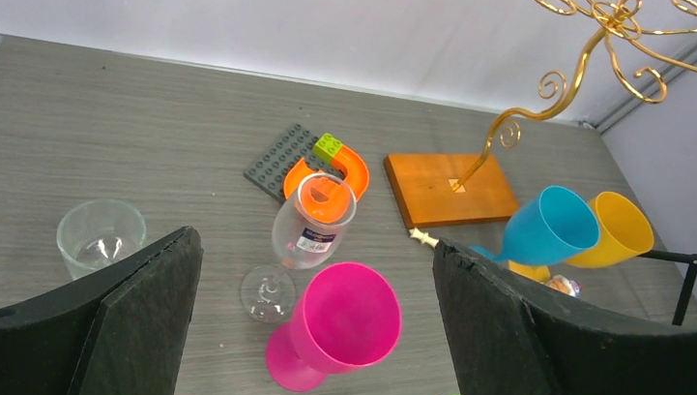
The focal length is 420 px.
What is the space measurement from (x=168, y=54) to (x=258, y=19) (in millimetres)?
151

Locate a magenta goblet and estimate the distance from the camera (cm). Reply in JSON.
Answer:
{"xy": [347, 322], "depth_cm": 40.1}

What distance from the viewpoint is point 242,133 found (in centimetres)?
58.9

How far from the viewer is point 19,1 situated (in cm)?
51.4

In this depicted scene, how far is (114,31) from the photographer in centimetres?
57.3

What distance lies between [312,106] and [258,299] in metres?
0.332

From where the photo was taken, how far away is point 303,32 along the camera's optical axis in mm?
635

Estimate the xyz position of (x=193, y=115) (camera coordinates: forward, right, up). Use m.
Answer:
(0.575, -0.218, 0.115)

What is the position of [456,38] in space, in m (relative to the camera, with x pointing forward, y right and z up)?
(0.700, 0.179, 0.265)

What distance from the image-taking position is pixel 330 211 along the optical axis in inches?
12.93

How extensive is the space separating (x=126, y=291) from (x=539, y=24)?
781 mm

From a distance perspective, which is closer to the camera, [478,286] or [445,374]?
[478,286]

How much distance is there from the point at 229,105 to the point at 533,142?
1.910ft

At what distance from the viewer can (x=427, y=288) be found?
0.566 meters

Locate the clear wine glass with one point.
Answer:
(311, 226)

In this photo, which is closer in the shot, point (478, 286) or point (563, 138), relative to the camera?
point (478, 286)

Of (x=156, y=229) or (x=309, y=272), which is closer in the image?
(x=156, y=229)

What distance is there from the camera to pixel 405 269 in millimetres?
569

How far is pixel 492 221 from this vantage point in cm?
67.2
